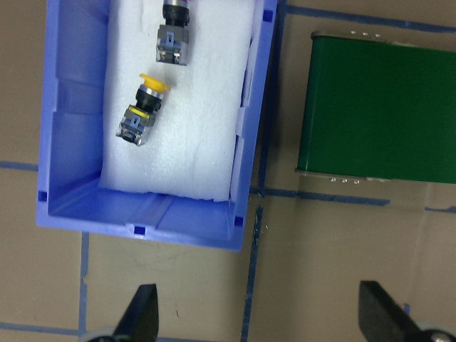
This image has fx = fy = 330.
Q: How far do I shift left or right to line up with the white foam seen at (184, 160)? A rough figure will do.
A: left by 3 in
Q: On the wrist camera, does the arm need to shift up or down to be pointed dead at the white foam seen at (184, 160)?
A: up
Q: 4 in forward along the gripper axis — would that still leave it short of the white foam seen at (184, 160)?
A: yes
